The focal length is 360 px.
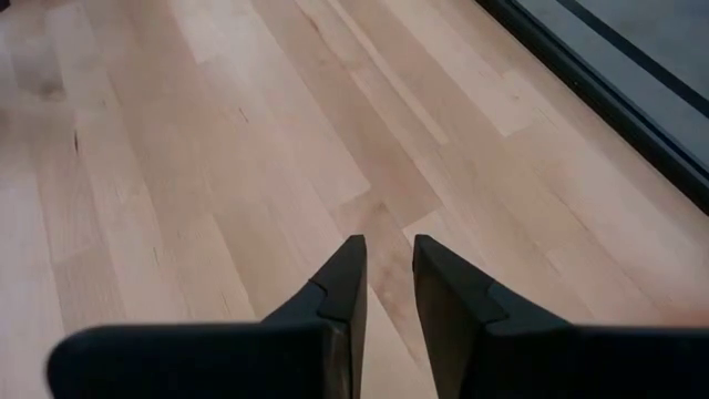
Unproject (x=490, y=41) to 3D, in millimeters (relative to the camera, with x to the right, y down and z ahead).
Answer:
(158, -182, 408)

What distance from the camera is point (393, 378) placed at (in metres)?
0.266

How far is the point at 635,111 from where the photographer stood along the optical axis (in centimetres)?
34.3

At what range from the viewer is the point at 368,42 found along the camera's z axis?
41.4cm

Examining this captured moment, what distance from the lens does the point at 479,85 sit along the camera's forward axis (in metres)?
0.381

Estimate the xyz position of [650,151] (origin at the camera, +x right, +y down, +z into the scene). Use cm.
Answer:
(28.1, -4.6, 33.3)

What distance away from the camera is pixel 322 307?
65mm

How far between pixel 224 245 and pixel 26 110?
291 millimetres

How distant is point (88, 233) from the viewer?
32.3cm

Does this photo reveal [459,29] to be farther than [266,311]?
Yes

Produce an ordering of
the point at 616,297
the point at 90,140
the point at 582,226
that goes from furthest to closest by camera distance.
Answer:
the point at 90,140
the point at 582,226
the point at 616,297

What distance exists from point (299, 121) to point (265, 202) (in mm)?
95

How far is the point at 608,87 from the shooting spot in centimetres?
35.5

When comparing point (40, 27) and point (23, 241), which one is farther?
point (40, 27)

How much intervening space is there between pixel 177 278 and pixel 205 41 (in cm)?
28.5

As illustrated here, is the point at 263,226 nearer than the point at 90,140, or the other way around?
the point at 263,226

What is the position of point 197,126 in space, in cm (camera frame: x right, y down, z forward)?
(-16.0, -7.6, 37.0)

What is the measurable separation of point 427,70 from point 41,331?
43.0 centimetres

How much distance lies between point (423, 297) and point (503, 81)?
1.173 feet

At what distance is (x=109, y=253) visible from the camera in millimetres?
315

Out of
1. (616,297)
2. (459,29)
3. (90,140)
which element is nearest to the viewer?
(616,297)

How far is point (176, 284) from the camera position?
30.1cm

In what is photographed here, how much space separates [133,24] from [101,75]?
3.35 inches
